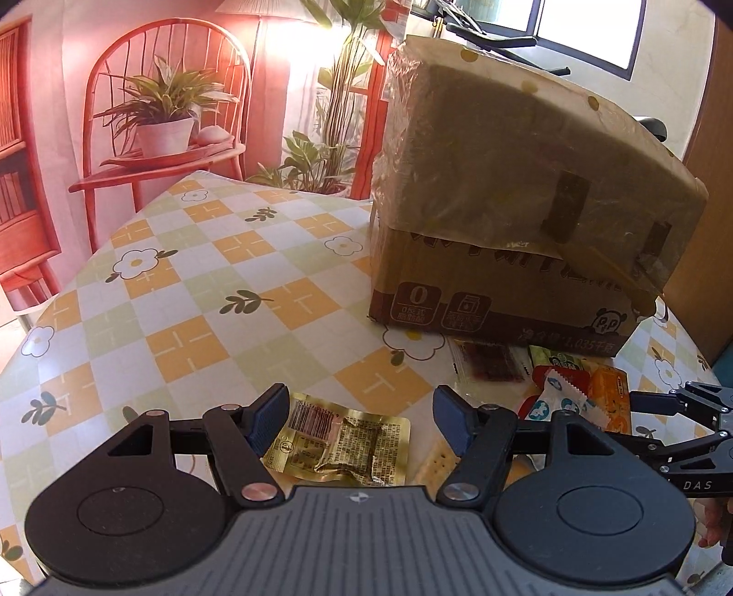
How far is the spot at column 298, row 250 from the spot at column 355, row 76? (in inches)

Approximately 31.4 inches.

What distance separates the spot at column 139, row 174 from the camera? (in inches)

Approximately 25.2 inches.

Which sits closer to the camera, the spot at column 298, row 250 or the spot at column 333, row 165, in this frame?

The spot at column 298, row 250.

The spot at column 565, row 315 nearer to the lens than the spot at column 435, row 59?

No.

